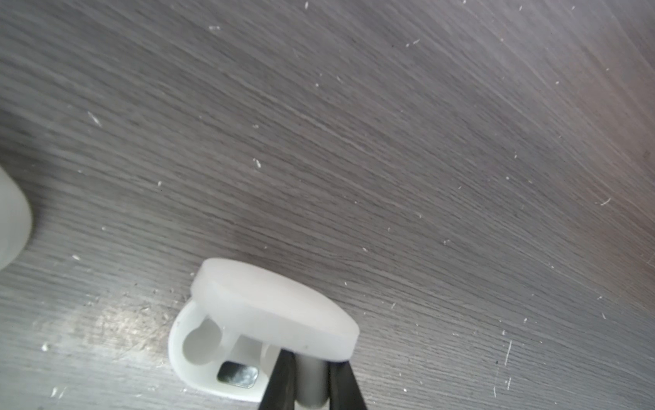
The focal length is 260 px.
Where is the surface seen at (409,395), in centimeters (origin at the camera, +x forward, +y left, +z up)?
(15.7, -4.9, -10.8)

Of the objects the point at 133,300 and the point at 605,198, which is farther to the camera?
the point at 605,198

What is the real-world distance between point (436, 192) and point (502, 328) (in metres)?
0.11

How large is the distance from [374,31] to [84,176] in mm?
140

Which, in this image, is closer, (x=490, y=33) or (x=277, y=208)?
(x=277, y=208)

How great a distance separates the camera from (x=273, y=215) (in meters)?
0.12

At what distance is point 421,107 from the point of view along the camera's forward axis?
0.15 m

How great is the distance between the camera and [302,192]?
12.4 cm

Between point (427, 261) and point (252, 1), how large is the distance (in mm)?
151

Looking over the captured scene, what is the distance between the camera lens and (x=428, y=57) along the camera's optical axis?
14.5cm

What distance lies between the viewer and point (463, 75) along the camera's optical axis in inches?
6.11

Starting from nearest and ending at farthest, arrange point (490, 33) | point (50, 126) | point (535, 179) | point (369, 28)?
1. point (50, 126)
2. point (369, 28)
3. point (490, 33)
4. point (535, 179)

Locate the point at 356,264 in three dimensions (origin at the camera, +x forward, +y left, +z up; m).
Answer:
(0.138, -0.015, -0.030)

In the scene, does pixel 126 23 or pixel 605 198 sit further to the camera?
pixel 605 198

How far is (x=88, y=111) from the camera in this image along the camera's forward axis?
0.301 feet

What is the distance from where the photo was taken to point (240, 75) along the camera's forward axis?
11.1 centimetres

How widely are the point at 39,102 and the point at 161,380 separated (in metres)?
0.11

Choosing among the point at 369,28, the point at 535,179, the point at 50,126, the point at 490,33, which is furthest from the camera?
the point at 535,179

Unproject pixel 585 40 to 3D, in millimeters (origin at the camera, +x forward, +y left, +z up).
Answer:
(192, -176, 105)

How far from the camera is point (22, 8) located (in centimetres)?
8.3

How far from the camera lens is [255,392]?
0.342 feet

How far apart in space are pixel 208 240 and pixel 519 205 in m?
0.19

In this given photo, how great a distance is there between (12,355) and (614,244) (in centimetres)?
37.5
